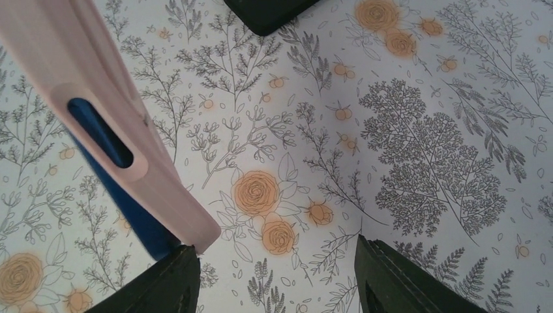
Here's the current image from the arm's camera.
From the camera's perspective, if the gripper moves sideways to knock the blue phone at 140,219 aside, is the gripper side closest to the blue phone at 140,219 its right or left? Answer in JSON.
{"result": "left"}
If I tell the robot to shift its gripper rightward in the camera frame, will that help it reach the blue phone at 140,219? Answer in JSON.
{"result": "no"}
